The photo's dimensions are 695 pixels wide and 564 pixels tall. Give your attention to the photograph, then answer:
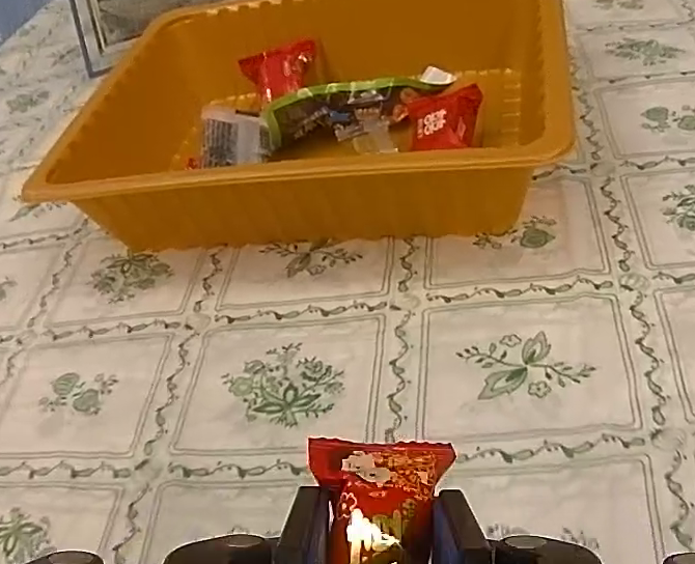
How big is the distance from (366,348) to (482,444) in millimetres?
72

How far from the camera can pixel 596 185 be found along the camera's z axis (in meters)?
0.38

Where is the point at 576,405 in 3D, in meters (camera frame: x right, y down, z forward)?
(0.084, 0.045, 0.275)

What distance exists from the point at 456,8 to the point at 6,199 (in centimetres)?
32.7

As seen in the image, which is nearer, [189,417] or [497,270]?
[189,417]

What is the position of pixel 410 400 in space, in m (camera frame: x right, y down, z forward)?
(0.024, 0.046, 0.297)

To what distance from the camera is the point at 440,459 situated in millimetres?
144

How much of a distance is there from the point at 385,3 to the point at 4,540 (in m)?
0.37

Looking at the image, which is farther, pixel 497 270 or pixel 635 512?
pixel 497 270

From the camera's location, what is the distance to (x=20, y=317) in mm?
399

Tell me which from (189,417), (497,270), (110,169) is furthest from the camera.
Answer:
(110,169)

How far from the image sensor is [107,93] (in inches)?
17.15

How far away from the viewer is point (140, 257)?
0.41 meters

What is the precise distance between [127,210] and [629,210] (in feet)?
0.81

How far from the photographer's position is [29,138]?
57.0 cm

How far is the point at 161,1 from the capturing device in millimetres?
595

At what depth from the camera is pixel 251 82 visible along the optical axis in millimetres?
516

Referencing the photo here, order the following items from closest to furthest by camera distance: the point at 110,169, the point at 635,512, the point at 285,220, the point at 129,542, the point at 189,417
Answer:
1. the point at 635,512
2. the point at 129,542
3. the point at 189,417
4. the point at 285,220
5. the point at 110,169

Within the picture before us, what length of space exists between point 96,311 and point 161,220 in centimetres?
5.8

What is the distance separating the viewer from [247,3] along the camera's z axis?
1.607 feet

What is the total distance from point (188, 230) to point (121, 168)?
0.08 meters

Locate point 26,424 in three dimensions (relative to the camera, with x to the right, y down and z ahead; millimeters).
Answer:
(-150, 65, 334)

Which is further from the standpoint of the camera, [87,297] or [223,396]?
[87,297]
